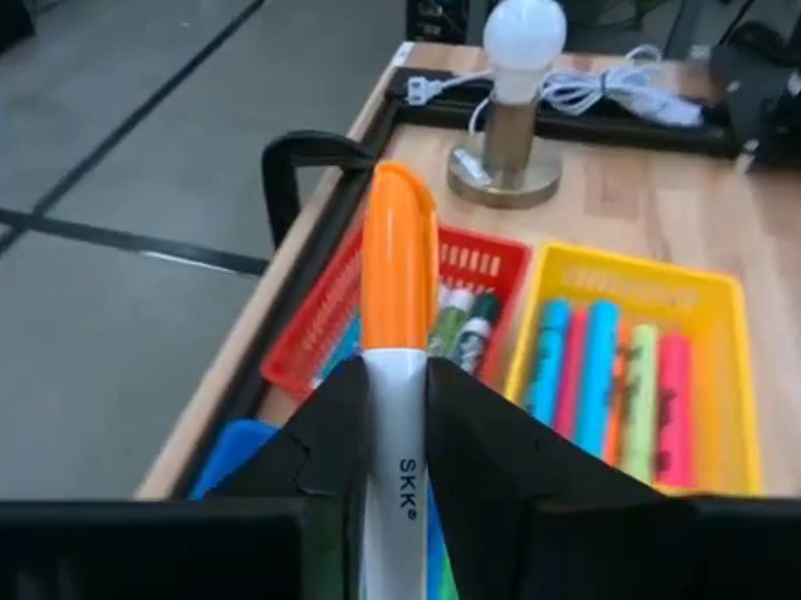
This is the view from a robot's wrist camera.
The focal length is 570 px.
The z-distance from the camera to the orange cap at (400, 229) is 11 cm.
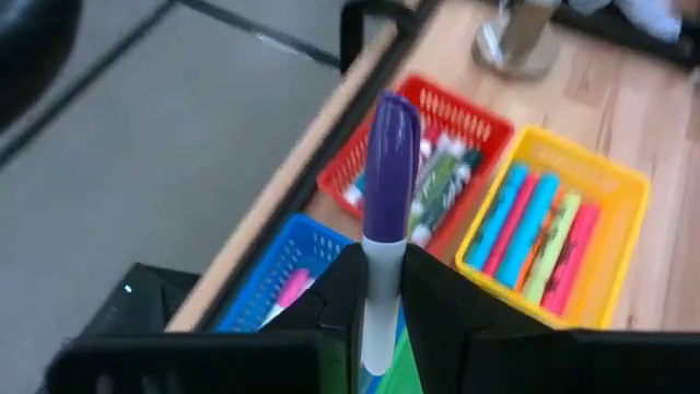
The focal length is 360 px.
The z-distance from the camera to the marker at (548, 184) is 32 cm.
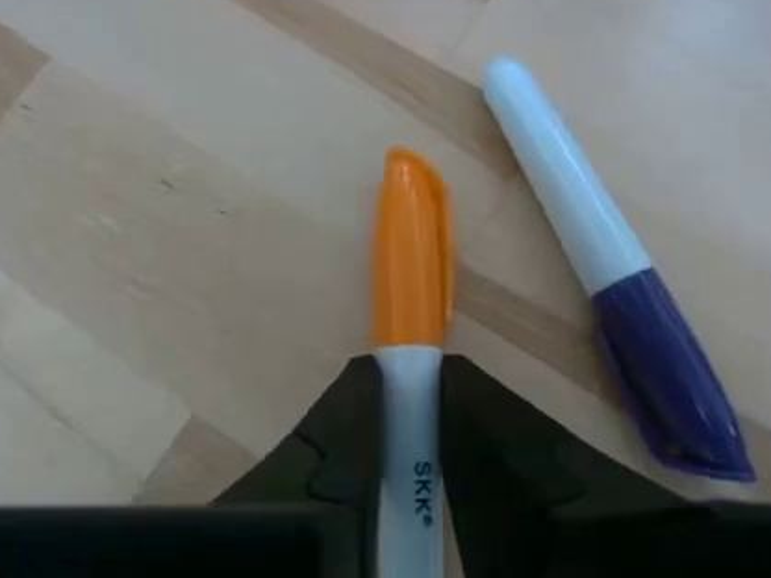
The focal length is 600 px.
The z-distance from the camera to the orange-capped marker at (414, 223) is 10 cm.
